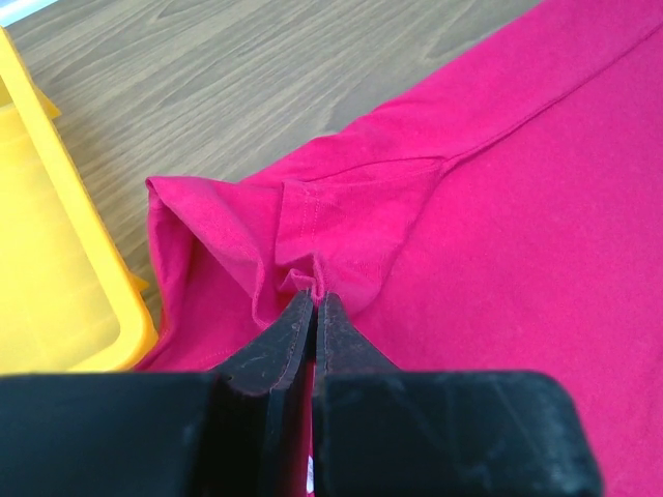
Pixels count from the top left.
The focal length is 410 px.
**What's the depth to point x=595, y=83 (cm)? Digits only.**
31.7

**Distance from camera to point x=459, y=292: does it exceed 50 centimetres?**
no

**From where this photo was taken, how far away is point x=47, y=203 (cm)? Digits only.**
27.4

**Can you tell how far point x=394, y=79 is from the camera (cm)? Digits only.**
31.5

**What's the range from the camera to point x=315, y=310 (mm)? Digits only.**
121

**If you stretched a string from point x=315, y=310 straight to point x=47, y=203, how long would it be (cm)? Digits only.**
24.9

